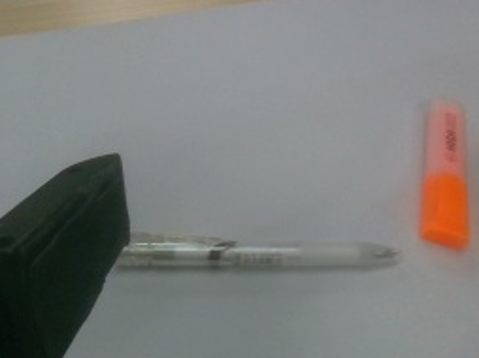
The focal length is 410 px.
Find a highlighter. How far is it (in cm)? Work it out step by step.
Position in the image: (445, 174)
Edge pixels: (423, 176), (464, 176)
Span in pixels = 464 - 423 = 41 px
Physical span: about 2.3 cm
Distance = focal length * physical span / span in pixels = 410 * 2.3 / 41 = 23.0 cm
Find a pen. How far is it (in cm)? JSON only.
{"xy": [255, 253], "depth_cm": 19.8}
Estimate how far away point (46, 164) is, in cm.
22.1
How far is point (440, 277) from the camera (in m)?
0.207
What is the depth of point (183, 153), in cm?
24.0
